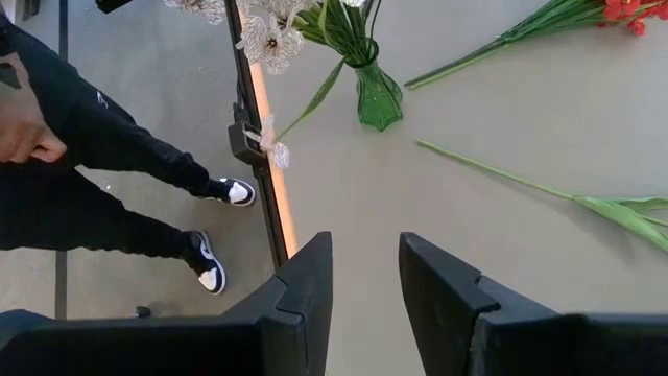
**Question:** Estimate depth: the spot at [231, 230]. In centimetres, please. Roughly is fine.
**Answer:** 144 centimetres.

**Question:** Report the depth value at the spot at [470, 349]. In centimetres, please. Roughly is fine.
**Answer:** 6 centimetres.

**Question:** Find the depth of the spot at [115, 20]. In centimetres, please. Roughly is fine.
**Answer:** 210 centimetres.

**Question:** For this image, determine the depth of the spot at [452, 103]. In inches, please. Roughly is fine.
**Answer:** 17 inches.

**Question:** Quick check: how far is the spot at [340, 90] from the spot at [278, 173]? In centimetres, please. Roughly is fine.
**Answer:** 15 centimetres.

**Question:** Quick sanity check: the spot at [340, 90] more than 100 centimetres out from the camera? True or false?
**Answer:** False.

